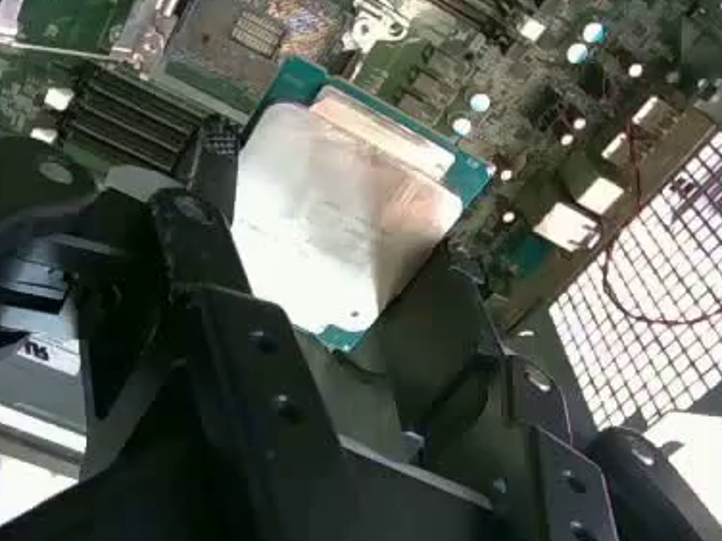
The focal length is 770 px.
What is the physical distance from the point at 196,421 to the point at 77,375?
0.608ft

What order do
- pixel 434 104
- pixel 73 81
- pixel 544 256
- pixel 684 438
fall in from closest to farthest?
pixel 684 438, pixel 73 81, pixel 434 104, pixel 544 256

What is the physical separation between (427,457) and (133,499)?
0.056m

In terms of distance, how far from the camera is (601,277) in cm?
32.1

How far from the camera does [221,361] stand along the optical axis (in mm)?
79

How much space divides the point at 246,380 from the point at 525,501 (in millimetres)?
35

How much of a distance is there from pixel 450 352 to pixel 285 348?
0.166 ft

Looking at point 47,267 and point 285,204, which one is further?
point 285,204

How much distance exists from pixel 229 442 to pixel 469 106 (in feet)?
0.885

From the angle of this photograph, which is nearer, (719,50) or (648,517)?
(648,517)

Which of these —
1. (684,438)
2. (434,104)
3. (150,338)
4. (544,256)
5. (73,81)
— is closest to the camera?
(150,338)

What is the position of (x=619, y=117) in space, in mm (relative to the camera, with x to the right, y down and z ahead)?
(104, -62, 323)

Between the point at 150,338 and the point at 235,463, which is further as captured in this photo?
the point at 150,338

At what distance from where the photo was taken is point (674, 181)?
30.8cm

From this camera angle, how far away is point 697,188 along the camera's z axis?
0.968 ft

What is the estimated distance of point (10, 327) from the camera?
99mm

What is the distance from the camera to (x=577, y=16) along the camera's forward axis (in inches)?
11.98

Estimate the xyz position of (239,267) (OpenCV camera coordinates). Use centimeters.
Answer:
(-1.6, 0.0, 10.0)

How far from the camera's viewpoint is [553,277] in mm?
347

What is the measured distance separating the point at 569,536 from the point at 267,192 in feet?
0.268

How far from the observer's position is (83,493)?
6.6cm

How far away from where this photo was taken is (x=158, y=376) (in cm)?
8.8

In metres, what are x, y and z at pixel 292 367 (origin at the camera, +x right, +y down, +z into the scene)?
(-0.008, 0.011, 0.083)
